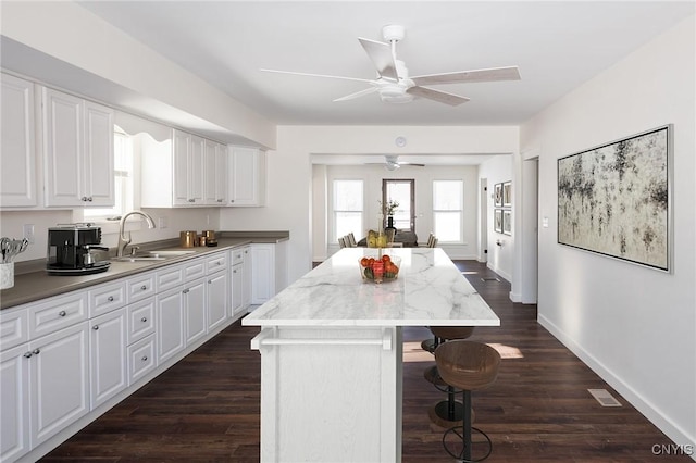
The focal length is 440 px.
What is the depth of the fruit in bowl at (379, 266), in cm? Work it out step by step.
Edge pixels: (359, 267), (399, 267)
Physical span ≈ 23.6 cm
Span in the image = 399 - 359 = 40 px
Depth = focal length * physical span / span in the image = 440 * 23.6 / 40 = 259.6 cm
